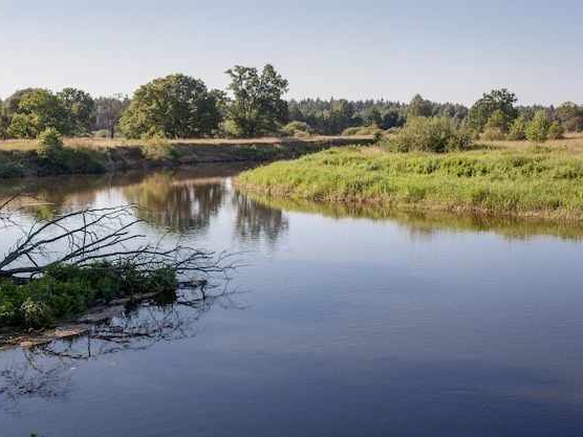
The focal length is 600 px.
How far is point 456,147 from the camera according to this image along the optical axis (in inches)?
1506

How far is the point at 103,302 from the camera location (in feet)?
41.0

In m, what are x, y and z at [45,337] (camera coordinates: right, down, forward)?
(-4.38, 2.13, 10.61)

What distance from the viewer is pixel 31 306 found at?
10926 millimetres

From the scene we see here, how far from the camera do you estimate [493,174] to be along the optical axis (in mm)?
28184

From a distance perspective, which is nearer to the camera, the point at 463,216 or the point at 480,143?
the point at 463,216

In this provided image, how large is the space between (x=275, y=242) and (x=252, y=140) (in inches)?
2046

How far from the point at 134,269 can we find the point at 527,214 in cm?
1674

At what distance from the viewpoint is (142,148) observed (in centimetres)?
5666

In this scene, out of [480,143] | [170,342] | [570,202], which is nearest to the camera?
[170,342]

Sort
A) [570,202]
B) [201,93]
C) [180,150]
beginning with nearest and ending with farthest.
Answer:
[570,202] < [180,150] < [201,93]

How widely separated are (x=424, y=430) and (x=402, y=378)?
1504mm

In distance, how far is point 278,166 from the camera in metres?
40.7

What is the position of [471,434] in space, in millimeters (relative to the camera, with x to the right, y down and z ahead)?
(2361, 2837, 7917)

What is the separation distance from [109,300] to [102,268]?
0.68m

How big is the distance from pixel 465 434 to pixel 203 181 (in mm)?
35029

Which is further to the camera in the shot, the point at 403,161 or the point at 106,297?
the point at 403,161

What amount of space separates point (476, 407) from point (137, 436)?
4.72 metres

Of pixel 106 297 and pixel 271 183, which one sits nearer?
pixel 106 297

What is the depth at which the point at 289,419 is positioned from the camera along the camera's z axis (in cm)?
822

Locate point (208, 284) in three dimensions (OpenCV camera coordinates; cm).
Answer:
(-205, 162, 1470)

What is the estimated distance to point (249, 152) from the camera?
2620 inches

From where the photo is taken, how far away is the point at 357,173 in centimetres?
3222
